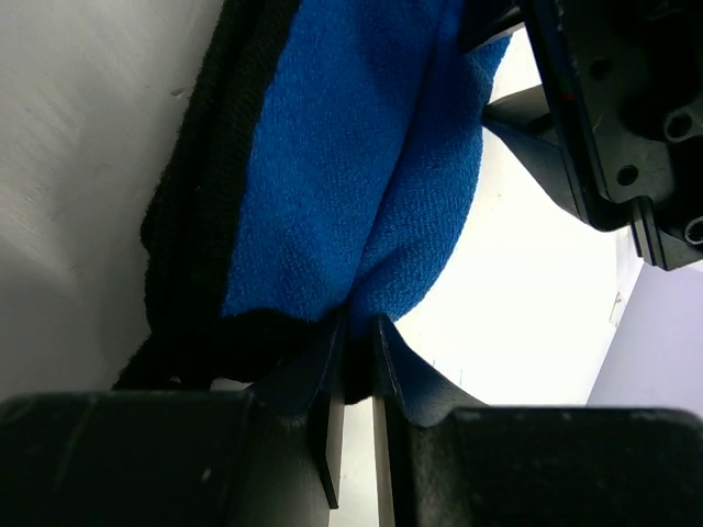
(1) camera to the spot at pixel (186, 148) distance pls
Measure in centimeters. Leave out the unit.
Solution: 9.7
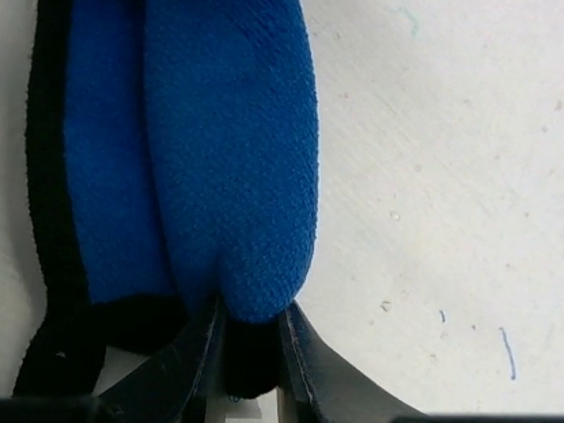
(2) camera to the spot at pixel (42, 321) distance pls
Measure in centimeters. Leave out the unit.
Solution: 14.1
